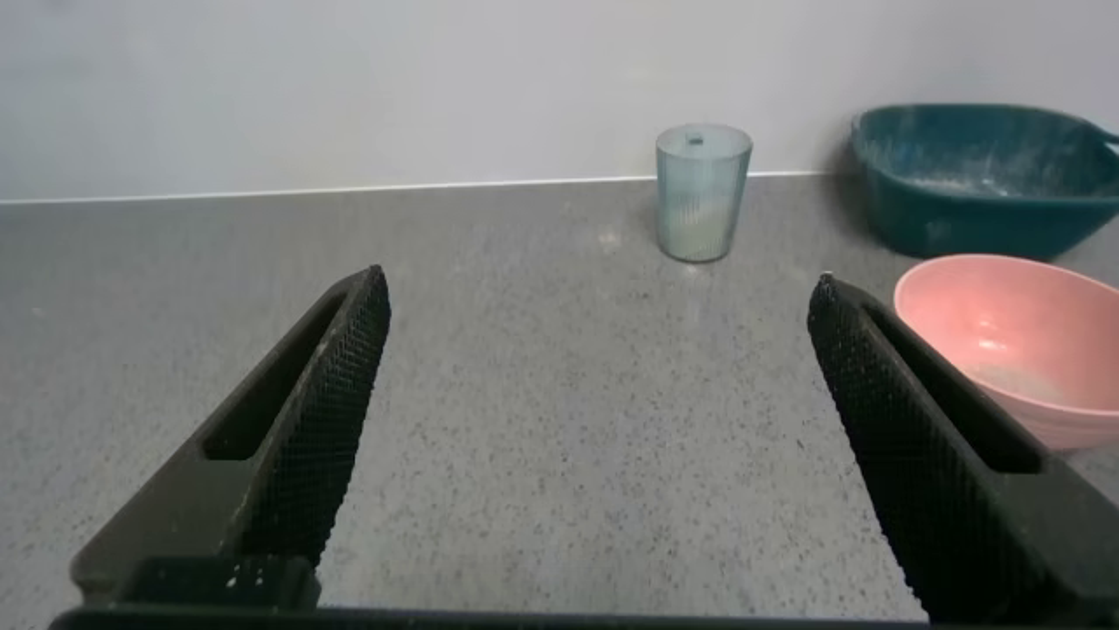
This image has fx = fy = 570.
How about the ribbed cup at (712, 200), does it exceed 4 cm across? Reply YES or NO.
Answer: YES
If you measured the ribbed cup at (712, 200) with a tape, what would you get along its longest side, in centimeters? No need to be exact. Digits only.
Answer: 13
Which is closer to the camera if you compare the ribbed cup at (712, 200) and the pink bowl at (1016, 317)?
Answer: pink bowl
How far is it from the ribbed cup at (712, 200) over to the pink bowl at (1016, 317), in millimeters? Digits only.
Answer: 235
